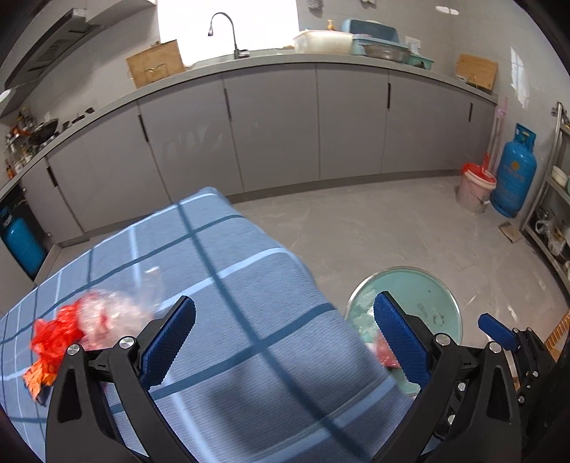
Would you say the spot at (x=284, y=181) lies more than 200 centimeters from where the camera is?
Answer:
no
